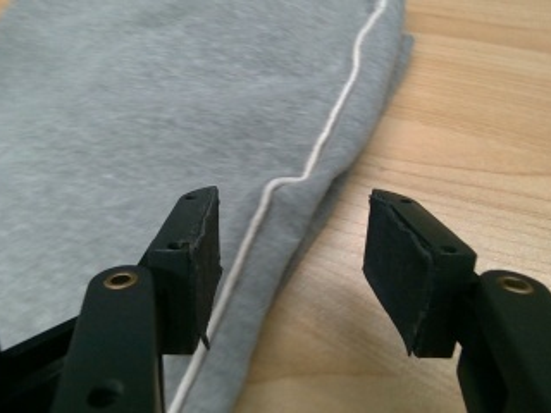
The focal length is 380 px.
Operator: Pick the farther one: the spot at pixel [241, 252] or the spot at pixel [305, 73].
1. the spot at pixel [305, 73]
2. the spot at pixel [241, 252]
Robot: 1
Operator: Distance from camera to the spot at pixel [476, 377]: does it exceed 100 mm?
1. No
2. Yes
Robot: 1
Operator: I need to know which is nearer the camera, the spot at pixel [186, 276] or the spot at pixel [233, 141].
1. the spot at pixel [186, 276]
2. the spot at pixel [233, 141]
Robot: 1
Operator: Please tell me the depth of the spot at pixel [238, 114] as seen from the camera.
1. 162 mm
2. 264 mm
Robot: 1
